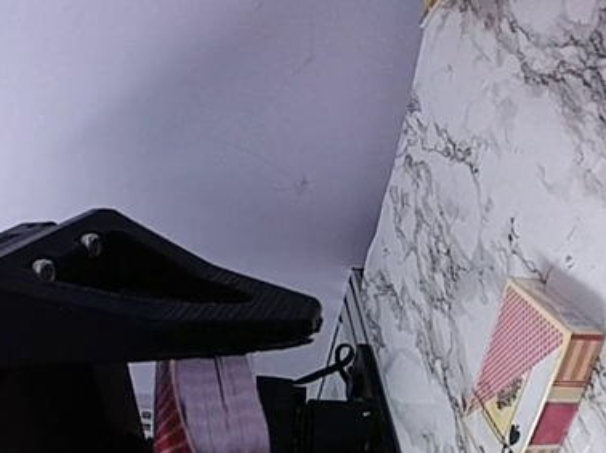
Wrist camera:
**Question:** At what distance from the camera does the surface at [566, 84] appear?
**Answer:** The estimated depth of the surface at [566, 84] from the camera is 10.4 in.

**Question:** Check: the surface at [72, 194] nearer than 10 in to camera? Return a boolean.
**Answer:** False

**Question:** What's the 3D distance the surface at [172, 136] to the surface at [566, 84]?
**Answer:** The estimated distance from the surface at [566, 84] to the surface at [172, 136] is 16.1 in.

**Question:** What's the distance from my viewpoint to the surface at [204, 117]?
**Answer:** The distance between the lens and the surface at [204, 117] is 22.0 in.

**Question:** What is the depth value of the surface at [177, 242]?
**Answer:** In camera coordinates, the surface at [177, 242] has a depth of 24.7 in.

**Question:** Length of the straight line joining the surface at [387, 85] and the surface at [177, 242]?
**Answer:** The distance from the surface at [387, 85] to the surface at [177, 242] is 11.6 in.

